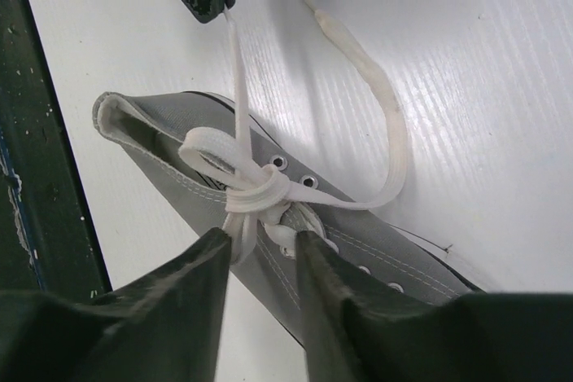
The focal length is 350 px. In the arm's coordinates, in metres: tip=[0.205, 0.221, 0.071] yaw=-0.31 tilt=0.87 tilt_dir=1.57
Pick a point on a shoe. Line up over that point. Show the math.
Shoe: at (234, 183)
Spot straight below the gripper: (262, 236)
Gap right in the picture ≈ -0.005 m
Gap up in the picture ≈ 0.023 m
Picture right, in the arm's axes = (cos(yaw), sin(yaw)) = (cos(-0.31), sin(-0.31)) = (0.952, -0.305)
Picture up, in the arm's axes = (-sin(yaw), cos(yaw)) = (0.305, 0.952)
Move = gap right × picture right + gap up × picture up = -0.005 × (0.952, -0.305) + 0.023 × (0.305, 0.952) = (0.002, 0.023) m
Goal = tip + move = (0.205, 0.221) + (0.002, 0.023) = (0.207, 0.244) m
Length of the move = √(0.002² + 0.023²) = 0.023 m
Lined up to begin with (within 0.02 m)? 0.023 ≥ 0.02, so no
